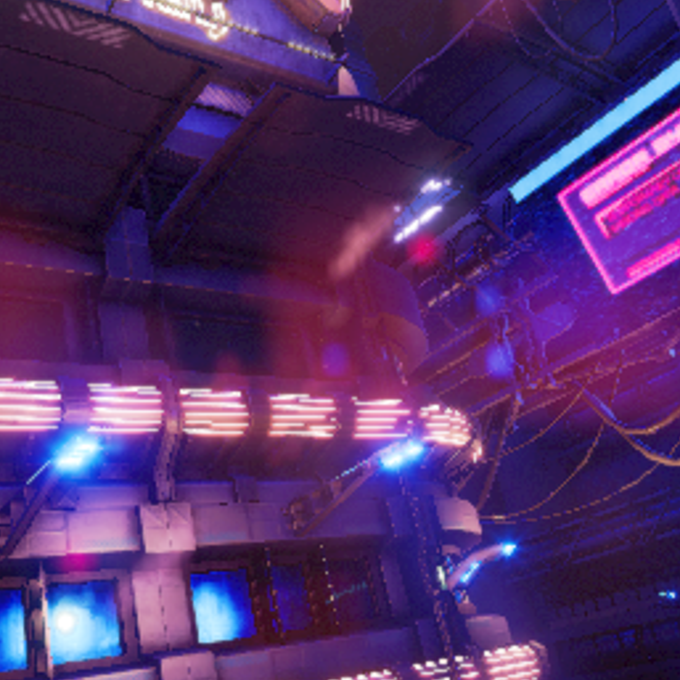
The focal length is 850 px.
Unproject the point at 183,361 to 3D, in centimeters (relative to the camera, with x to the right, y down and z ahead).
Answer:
(-289, 42, 1526)

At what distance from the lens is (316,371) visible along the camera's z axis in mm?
16905

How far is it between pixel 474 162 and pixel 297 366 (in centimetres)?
742

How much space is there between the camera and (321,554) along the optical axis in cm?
1455

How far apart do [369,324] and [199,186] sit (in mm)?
4919

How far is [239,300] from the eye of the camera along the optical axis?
52.4 feet

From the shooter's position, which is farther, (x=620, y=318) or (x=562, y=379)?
(x=562, y=379)

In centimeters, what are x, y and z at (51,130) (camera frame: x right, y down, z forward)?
(-416, -296, 1198)

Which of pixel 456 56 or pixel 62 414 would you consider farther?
pixel 456 56

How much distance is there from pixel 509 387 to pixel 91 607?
509 inches

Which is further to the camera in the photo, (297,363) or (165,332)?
(297,363)

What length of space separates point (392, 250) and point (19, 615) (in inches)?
533

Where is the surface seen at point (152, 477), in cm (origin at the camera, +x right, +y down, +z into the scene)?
(-292, 214, 1276)

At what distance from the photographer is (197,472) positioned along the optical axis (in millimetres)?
13720

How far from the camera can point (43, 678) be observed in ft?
36.0

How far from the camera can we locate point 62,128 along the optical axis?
12.0m

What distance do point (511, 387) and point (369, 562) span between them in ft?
26.1

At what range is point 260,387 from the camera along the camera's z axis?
49.7 feet

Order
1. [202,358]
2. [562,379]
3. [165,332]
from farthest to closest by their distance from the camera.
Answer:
[562,379] → [202,358] → [165,332]

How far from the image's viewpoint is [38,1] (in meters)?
9.86

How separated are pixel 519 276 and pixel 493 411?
146 inches

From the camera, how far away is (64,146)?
40.5 feet

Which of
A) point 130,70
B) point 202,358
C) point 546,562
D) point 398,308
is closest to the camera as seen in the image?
point 130,70
